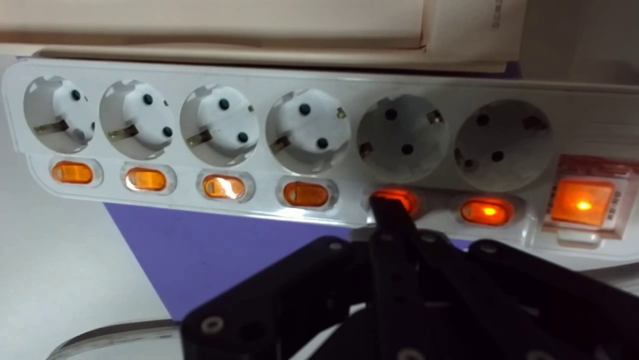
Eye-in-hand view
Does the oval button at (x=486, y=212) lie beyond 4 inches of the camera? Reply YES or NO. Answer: YES
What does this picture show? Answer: It shows a black gripper reaching toward the orange switches on a white power strip.
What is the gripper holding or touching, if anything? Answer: It seems to be touching an orange switch.
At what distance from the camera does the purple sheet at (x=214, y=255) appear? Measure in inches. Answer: 9.5
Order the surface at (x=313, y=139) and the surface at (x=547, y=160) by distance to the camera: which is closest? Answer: surface at (x=547, y=160)
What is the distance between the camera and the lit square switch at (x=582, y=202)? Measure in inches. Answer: 6.3
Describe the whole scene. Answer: A white power strip with six empty round sockets lies across a pale surface, with a purple sheet partly under it. Each socket has an orange oval switch below it, and a larger square orange switch glows at the right end. A dark gripper reaches in from the bottom, and a pale, flat object lies along the top.
